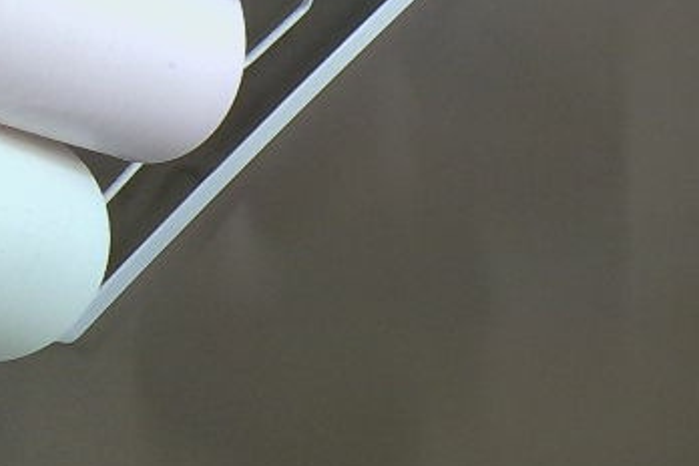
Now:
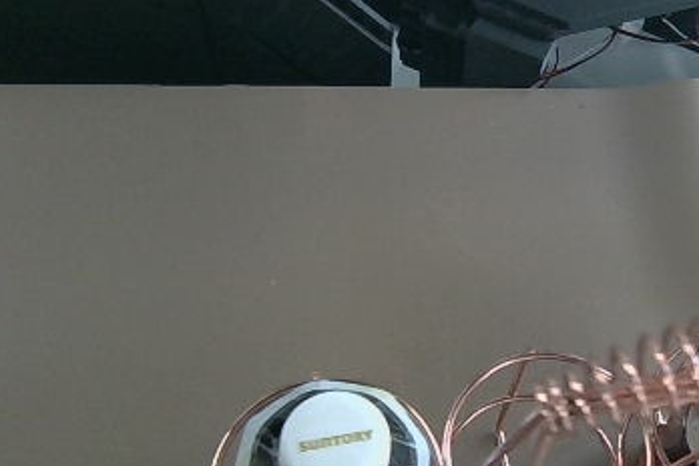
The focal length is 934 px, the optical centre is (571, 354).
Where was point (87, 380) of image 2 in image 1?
out of view
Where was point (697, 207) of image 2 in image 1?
out of view
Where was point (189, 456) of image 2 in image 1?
out of view
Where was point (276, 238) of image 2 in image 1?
out of view
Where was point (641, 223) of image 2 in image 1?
out of view
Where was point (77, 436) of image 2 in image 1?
out of view
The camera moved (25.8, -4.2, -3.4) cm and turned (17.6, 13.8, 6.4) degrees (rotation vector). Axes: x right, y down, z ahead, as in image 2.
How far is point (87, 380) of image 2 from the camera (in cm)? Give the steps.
Match in image 1: out of view, so can't triangulate
Depth by eye ≈ 46.3 cm
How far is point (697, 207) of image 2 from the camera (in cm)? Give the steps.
Match in image 1: out of view, so can't triangulate
Depth by eye ≈ 57.1 cm
